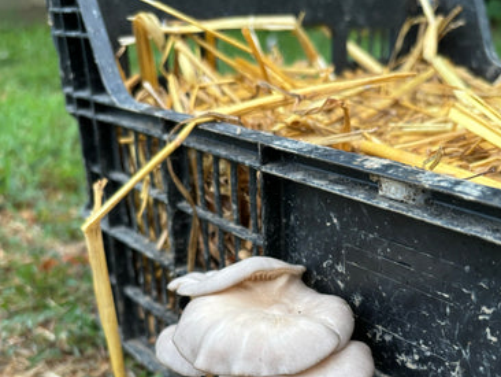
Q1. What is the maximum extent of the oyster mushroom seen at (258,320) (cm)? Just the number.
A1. 9.9

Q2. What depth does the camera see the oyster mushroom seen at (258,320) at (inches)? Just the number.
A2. 22.8

